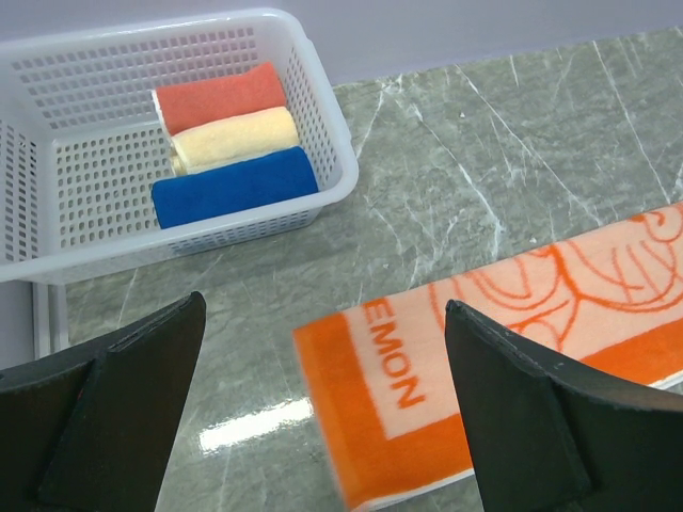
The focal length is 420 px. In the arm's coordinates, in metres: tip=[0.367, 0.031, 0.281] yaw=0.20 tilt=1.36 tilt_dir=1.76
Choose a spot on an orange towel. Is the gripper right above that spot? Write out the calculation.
Orange towel: pixel (188, 106)
Spot straight below the gripper: (319, 410)
Offset right in the image: about -0.151 m
Offset up in the image: about 0.293 m
Image right, in the arm's axes = (cos(yaw), sin(yaw)) = (cos(0.20), sin(0.20)) = (0.980, 0.199)
Image up, in the arm's axes = (-sin(yaw), cos(yaw)) = (-0.199, 0.980)
Move = offset right * image right + offset up * image up = -0.151 * (0.980, 0.199) + 0.293 * (-0.199, 0.980) = (-0.206, 0.257) m
Goal = tip + move = (0.367, 0.031) + (-0.206, 0.257) = (0.161, 0.288) m
Distance to move = sqrt((-0.206)^2 + 0.257^2) = 0.329 m
Lined up (within 0.02 m)? 0.329 >= 0.02, so no
